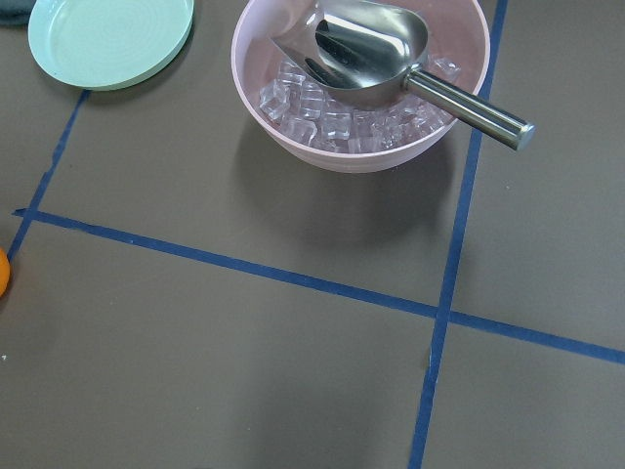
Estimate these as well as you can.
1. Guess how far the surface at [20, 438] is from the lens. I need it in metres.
It's roughly 0.380 m from the lens.
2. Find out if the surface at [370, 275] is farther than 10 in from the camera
yes
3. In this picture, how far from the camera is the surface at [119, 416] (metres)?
The camera is 0.378 m from the surface at [119, 416].
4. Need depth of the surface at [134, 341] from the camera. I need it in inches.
Depth: 15.6 in.
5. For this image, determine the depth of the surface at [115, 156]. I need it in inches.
Depth: 17.8 in.
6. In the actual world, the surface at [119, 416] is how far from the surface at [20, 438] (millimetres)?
I get 88 mm.
